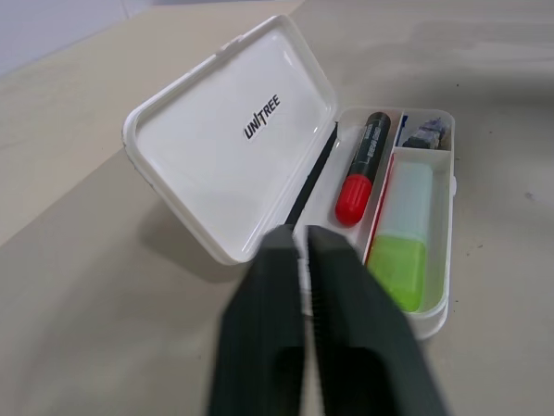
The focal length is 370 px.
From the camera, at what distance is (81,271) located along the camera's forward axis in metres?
0.22

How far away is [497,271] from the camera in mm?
181

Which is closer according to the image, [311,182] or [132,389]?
[132,389]

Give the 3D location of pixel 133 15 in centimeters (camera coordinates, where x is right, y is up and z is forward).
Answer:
(-27.5, 37.1, 69.7)

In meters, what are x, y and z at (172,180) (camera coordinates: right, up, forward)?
(-0.045, 0.012, 0.159)

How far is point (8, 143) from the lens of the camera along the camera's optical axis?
14.97 inches

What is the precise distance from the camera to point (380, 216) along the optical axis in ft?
0.67

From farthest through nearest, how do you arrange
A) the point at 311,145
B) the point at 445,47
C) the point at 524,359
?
the point at 445,47 → the point at 311,145 → the point at 524,359

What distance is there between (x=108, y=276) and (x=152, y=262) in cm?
2.6

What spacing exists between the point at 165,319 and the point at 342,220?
0.362 feet

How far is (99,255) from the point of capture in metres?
0.23

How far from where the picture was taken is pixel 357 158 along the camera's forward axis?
24.0cm

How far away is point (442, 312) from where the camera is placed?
6.30 inches

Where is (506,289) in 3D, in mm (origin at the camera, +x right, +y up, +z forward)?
(109, -39, 172)

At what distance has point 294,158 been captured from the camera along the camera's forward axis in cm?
23.7

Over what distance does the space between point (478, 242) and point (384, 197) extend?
5.6cm

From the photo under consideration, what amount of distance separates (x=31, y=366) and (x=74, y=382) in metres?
0.03

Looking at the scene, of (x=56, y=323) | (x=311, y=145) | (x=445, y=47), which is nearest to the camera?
(x=56, y=323)

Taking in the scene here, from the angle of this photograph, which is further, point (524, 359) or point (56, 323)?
point (56, 323)

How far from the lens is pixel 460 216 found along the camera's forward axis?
8.48 inches

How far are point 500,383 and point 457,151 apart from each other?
176mm

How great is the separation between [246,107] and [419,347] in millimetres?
177
